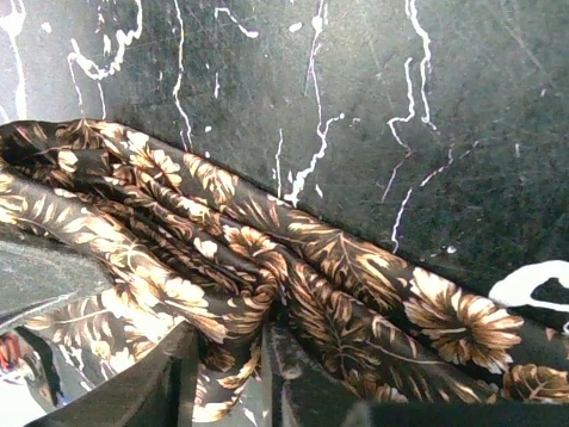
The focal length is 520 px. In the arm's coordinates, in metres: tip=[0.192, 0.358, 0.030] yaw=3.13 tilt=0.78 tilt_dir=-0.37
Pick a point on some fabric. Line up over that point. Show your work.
Fabric: at (221, 258)
Going straight down, the gripper lands at: (227, 331)
Gap right in the image: about -0.005 m
Gap up in the image: about 0.021 m
Image right, in the arm's axes = (cos(yaw), sin(yaw)) = (cos(3.13), sin(3.13)) = (-1.000, 0.012)
Image up, in the arm's axes = (-sin(yaw), cos(yaw)) = (-0.012, -1.000)
Move = gap right * image right + gap up * image up = -0.005 * (-1.000, 0.012) + 0.021 * (-0.012, -1.000) = (0.005, -0.021) m
New position = tip + move = (0.192, 0.358) + (0.005, -0.021) = (0.197, 0.337) m
Length of the move = sqrt(0.005^2 + (-0.021)^2) = 0.022 m
Lined up before moving (within 0.02 m)? 0.022 >= 0.02, so no
